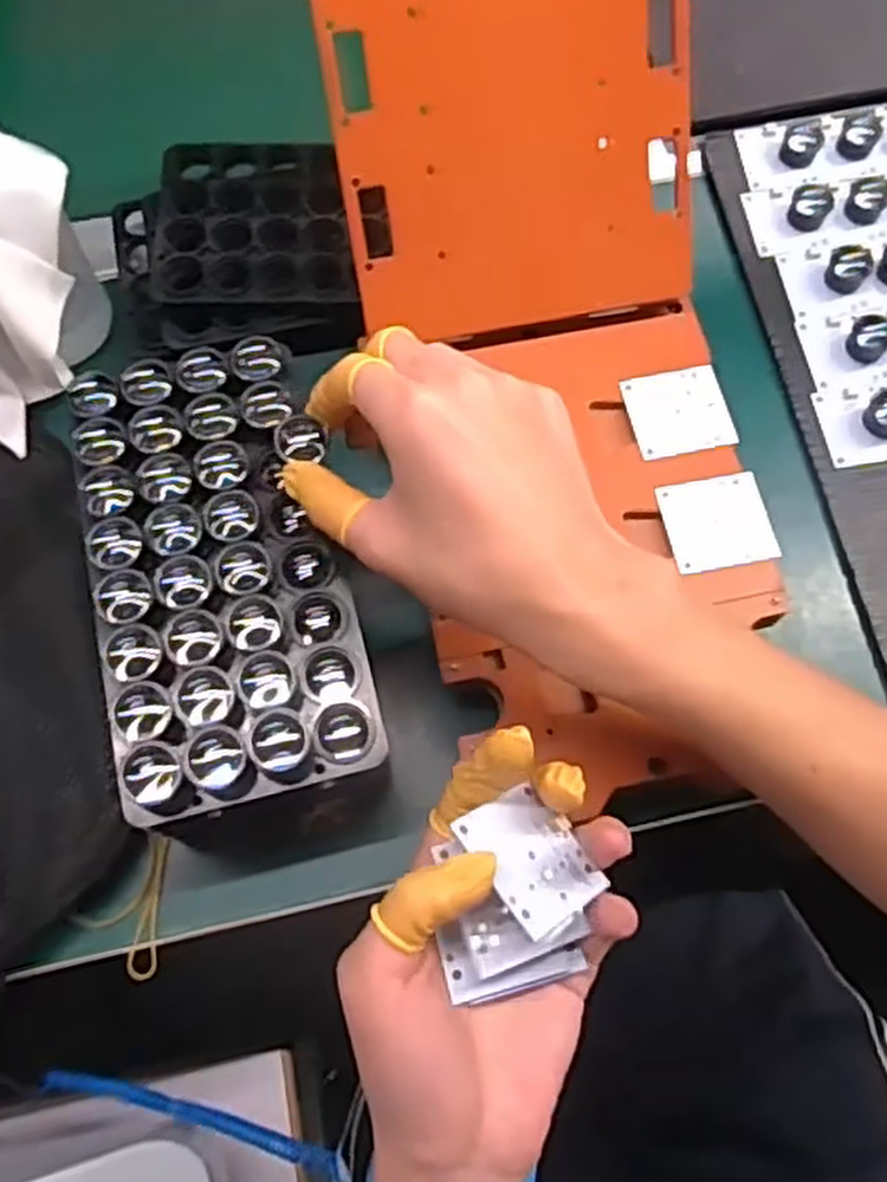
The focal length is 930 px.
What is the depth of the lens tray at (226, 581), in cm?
37.4
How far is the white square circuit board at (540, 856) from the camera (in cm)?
32.2
